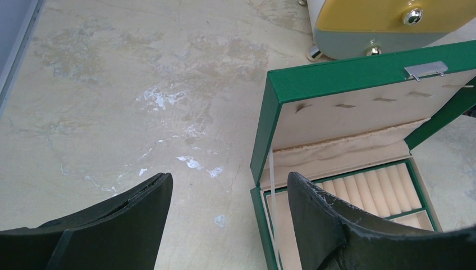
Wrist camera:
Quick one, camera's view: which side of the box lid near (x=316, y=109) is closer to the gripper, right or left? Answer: Left
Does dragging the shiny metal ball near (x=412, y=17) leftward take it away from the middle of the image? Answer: No
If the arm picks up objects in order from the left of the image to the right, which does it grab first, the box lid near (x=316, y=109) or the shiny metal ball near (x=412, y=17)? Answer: The box lid
